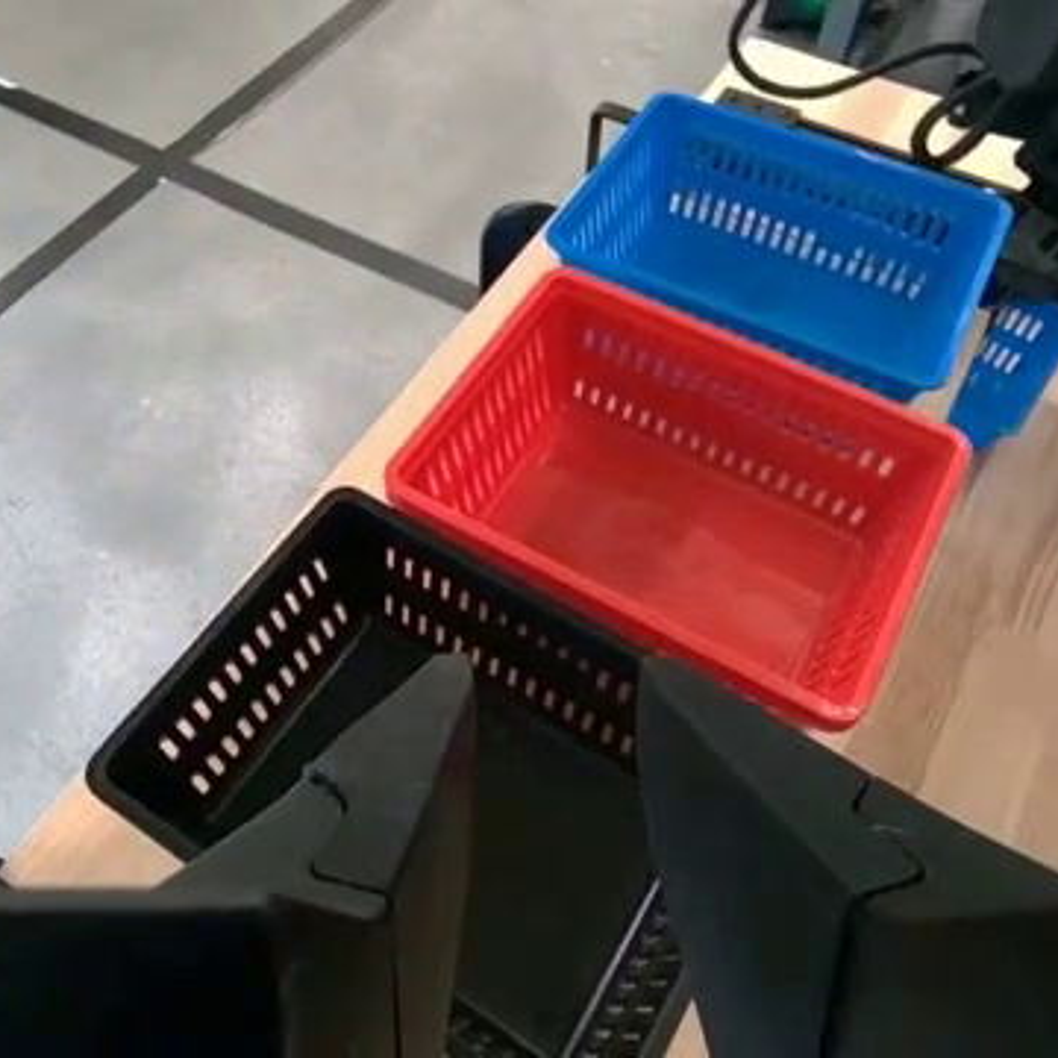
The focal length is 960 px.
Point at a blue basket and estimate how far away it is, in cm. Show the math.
Position in the image: (762, 186)
Edge pixels: (606, 162), (974, 309)
Span in pixels = sqrt((974 - 606)^2 + (309 - 162)^2) = 396 px
Physical span ≈ 18.5 cm
Depth = focal length * physical span / span in pixels = 960 * 18.5 / 396 = 44.8 cm
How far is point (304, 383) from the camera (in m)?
1.741
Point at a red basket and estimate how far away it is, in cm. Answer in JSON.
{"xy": [718, 495], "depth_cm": 37.7}
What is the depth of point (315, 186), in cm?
205.5
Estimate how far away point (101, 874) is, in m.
0.290
